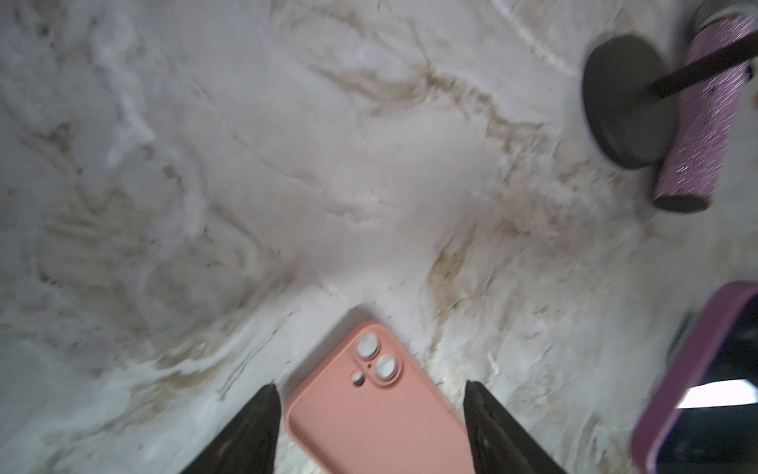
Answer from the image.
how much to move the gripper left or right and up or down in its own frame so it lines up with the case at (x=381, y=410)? Move 6 mm to the right and 70 mm down.
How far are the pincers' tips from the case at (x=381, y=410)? I'd put it at 84 mm.
